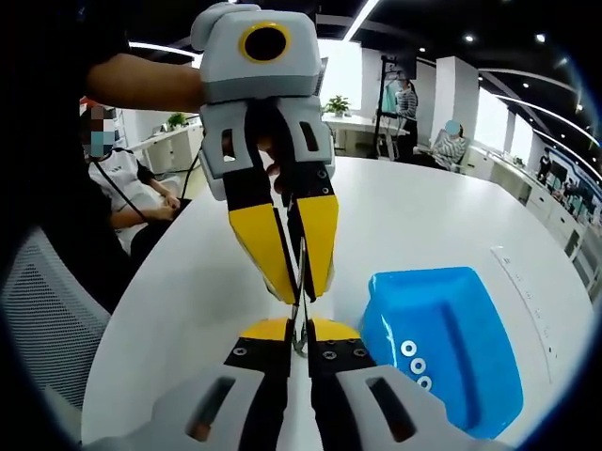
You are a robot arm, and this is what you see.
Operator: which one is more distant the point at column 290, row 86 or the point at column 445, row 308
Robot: point at column 445, row 308
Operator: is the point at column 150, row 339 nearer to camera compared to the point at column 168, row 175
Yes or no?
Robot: yes
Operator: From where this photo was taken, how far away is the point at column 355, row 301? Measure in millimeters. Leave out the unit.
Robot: 187
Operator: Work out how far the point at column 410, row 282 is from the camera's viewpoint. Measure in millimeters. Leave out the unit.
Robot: 150
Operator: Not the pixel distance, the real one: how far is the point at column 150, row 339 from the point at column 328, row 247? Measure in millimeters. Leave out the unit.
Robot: 197
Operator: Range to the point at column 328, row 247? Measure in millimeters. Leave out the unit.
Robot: 94
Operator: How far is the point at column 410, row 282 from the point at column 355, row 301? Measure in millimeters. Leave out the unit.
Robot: 61
